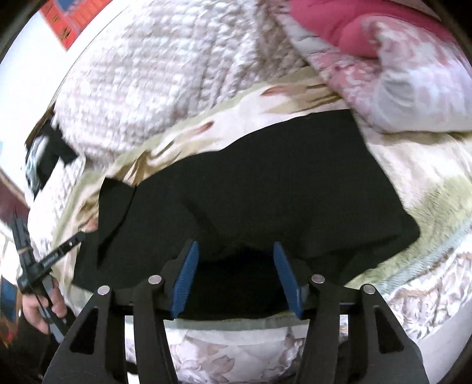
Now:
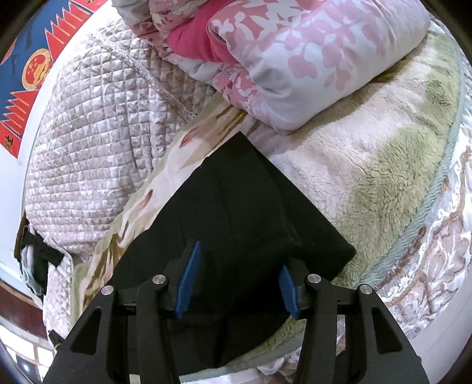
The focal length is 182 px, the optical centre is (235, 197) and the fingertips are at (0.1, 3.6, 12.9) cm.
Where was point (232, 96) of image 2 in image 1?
[334, 78]
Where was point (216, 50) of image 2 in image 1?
[347, 37]
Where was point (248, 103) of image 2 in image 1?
[354, 91]
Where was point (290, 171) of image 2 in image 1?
[381, 160]
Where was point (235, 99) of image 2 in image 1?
[338, 82]
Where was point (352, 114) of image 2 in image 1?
[429, 146]
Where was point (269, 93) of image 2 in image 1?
[390, 96]
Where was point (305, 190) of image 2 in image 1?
[391, 178]
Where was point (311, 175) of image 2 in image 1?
[399, 170]
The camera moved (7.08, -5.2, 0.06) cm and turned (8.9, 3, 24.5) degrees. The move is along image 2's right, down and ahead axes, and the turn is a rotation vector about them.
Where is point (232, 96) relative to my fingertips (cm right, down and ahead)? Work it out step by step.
In image 1: (334, 78)
Lens distortion: too large to triangulate
Depth ≈ 26.0 cm
Right of the camera ≈ -0.5 cm
Down from the camera ≈ -16.2 cm
From the fingertips = (right, down, depth) - fingertips = (-0.5, -16.2, 26.0) - (0.1, 3.6, 12.9) = (-0.6, -19.8, 13.1) cm
Would the fingertips close on that exact spot? no
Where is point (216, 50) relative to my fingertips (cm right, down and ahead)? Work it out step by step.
In image 1: (347, 37)
Lens distortion: too large to triangulate
Depth ≈ 19.6 cm
Right of the camera ≈ -2.7 cm
Down from the camera ≈ -21.2 cm
From the fingertips = (right, down, depth) - fingertips = (-2.7, -21.2, 19.6) - (0.1, 3.6, 12.9) = (-2.8, -24.8, 6.7) cm
Would the fingertips close on that exact spot? no
